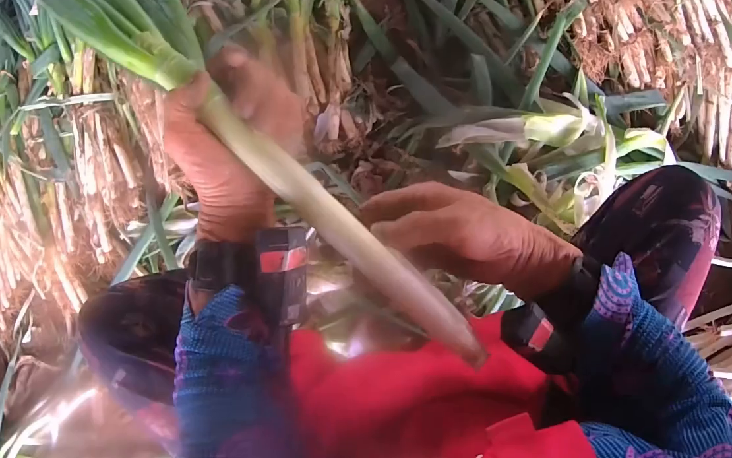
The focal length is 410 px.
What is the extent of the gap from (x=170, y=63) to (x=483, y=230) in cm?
25.1

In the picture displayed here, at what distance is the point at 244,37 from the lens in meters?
0.701

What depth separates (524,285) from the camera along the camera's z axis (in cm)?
28.2

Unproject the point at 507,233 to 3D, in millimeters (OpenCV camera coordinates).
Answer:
(99, 2, 274)

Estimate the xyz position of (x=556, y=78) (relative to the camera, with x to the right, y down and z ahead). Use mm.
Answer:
(387, -315, 731)

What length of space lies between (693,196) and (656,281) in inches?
3.97

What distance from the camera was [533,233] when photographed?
0.939ft

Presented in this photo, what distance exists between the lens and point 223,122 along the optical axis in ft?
0.858

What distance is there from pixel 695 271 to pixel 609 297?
0.550 feet

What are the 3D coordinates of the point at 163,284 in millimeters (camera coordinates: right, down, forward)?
(-219, 57, 398)

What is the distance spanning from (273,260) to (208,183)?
0.070m

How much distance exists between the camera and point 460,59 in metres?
0.827

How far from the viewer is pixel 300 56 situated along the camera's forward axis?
2.373 ft

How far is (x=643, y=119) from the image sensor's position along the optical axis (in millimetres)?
743

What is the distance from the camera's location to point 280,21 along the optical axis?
29.03 inches

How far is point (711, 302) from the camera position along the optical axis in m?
0.713

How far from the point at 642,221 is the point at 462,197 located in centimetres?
22.4
